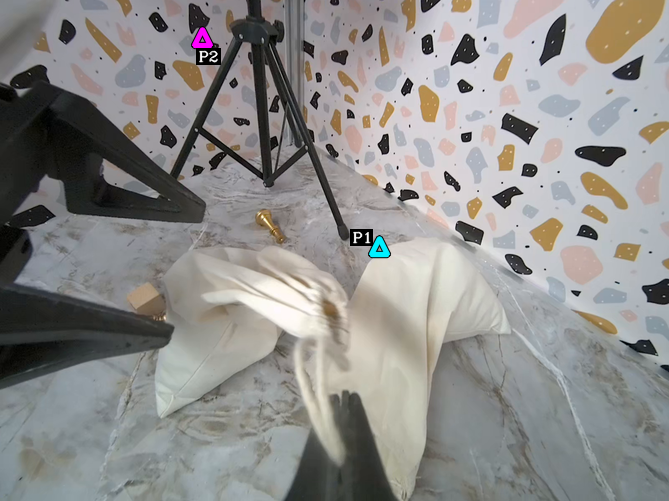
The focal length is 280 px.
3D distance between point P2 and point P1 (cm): 51.8
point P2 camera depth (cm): 55.7
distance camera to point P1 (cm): 50.5
